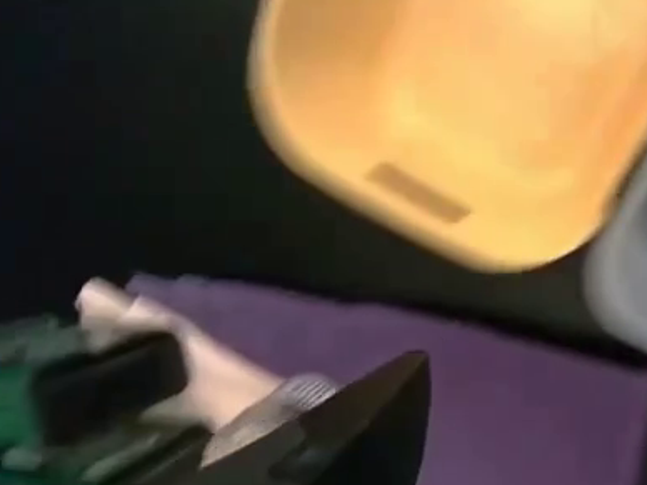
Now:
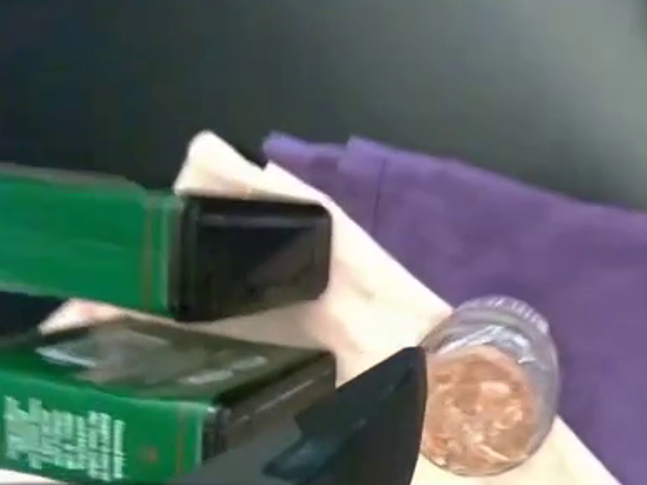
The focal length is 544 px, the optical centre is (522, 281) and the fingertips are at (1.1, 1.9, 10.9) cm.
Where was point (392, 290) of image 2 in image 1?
[239, 373]
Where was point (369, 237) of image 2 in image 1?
[213, 338]
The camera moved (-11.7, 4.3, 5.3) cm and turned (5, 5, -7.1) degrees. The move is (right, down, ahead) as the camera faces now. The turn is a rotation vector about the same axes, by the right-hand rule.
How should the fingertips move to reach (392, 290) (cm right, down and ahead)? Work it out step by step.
Same point in image 1: (239, 373)
Lens distortion: small
Corrected for the turn = (239, 373) rotated by (-5, -5, 7.1) degrees = (157, 387)
Disparity in x = 157 - 392 = -235 px
Pixels from centre = 157 - 522 = -365 px
Depth = (focal length × move right - pixels from centre × move ahead) / disparity = (544 × (-11.7) - (-365) × 5.3) / (-235) = (-6364.8 - (-1934.5)) / (-235) = -4430.3 / (-235) = 18.9 cm
Right of the camera = (x - centre x) × depth / focal length = (392 - 522) × 18.9 / 544 = -4.5 cm
Down from the camera = (y - centre y) × depth / focal length = (290 - 281) × 18.9 / 544 = 0.3 cm
From the fingertips = (right, down, depth) - fingertips = (-4.5, 0.3, 18.9) - (1.1, 1.9, 10.9) = (-5.6, -1.6, 8.0) cm
Between the fingers? no
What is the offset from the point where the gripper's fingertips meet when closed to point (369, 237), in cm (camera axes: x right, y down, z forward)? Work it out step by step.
Same point in image 1: (213, 338)
Lens distortion: small
Corrected for the turn = (213, 338) rotated by (-5, -5, 7.1) degrees = (135, 347)
Disparity in x = 135 - 369 = -234 px
Pixels from centre = 135 - 522 = -387 px
Depth = (focal length × move right - pixels from centre × move ahead) / disparity = (544 × (-11.7) - (-387) × 5.3) / (-234) = (-6364.8 - (-2051.1)) / (-234) = -4313.7 / (-234) = 18.4 cm
Right of the camera = (x - centre x) × depth / focal length = (369 - 522) × 18.4 / 544 = -5.2 cm
Down from the camera = (y - centre y) × depth / focal length = (237 - 281) × 18.4 / 544 = -1.5 cm
From the fingertips = (right, down, depth) - fingertips = (-5.2, -1.5, 18.4) - (1.1, 1.9, 10.9) = (-6.3, -3.4, 7.5) cm
Between the fingers? no
